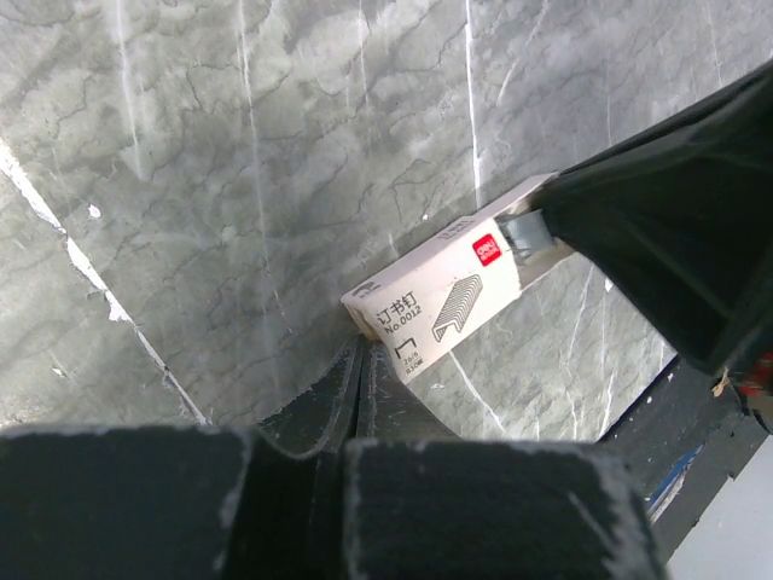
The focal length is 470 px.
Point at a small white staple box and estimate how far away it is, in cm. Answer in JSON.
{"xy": [428, 301], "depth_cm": 14.2}
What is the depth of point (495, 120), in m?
0.17
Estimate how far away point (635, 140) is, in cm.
13.8
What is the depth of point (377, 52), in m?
0.14
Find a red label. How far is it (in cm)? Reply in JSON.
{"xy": [487, 248], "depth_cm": 15.0}
